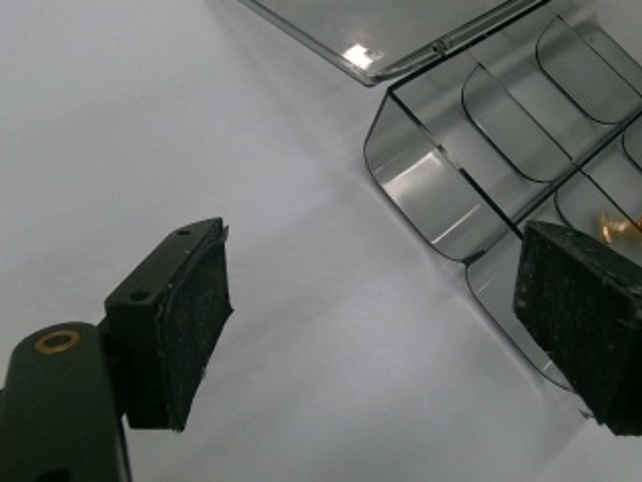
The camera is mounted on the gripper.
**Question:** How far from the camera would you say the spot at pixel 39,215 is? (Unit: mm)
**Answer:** 153 mm

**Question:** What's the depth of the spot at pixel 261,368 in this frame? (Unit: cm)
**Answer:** 14.6 cm

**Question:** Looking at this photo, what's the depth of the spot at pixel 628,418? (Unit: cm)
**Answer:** 7.2 cm

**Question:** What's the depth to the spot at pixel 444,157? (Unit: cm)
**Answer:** 14.2 cm

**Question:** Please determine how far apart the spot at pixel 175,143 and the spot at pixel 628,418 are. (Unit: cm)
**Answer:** 16.3 cm

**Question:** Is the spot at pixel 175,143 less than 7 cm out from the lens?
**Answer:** no

